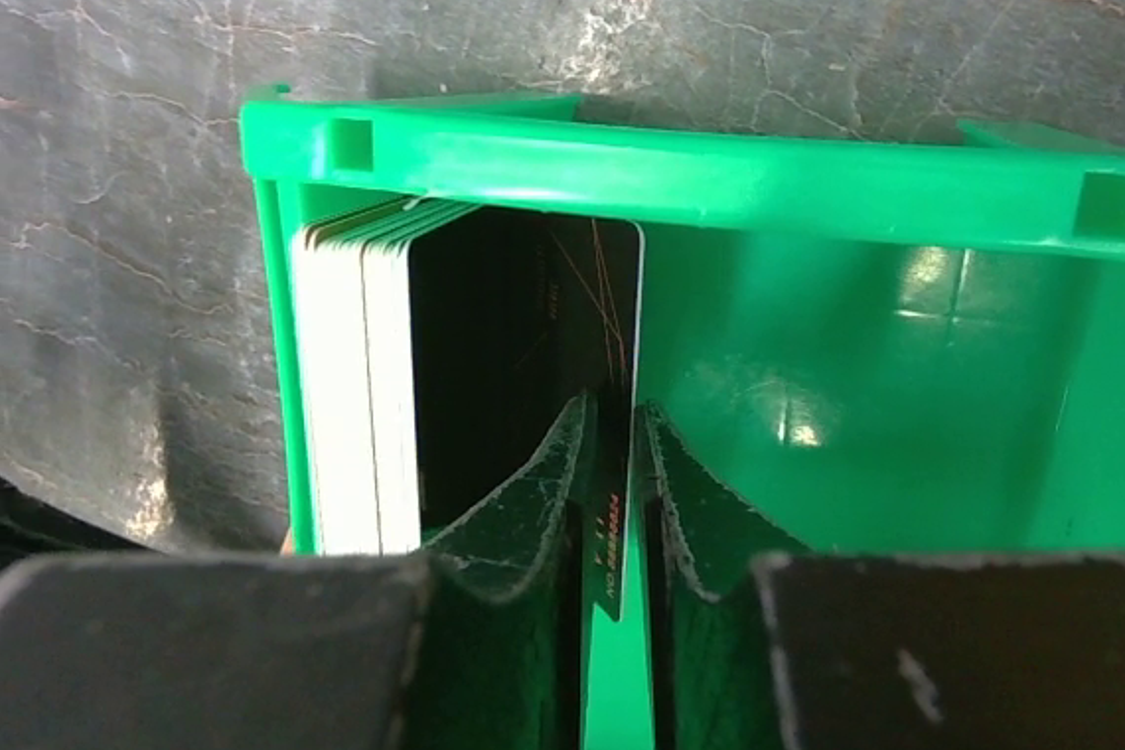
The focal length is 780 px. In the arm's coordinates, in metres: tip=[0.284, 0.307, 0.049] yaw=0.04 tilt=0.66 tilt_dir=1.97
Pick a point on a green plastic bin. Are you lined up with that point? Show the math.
Green plastic bin: pixel (985, 342)
Spot straight below the gripper: (652, 362)
Error right in the image ~ 0.070 m
Error up in the image ~ 0.009 m
Image right, in the arm's axes = (cos(yaw), sin(yaw)) = (cos(0.04), sin(0.04)) = (0.999, 0.040)
Image up, in the arm's axes = (-sin(yaw), cos(yaw)) = (-0.040, 0.999)
Move = error right * image right + error up * image up = 0.070 * (0.999, 0.040) + 0.009 * (-0.040, 0.999) = (0.070, 0.012) m
Goal = tip + move = (0.284, 0.307) + (0.070, 0.012) = (0.354, 0.319) m
Length of the move = sqrt(0.070**2 + 0.012**2) = 0.071 m
Lined up (within 0.02 m)? 0.071 >= 0.02, so no
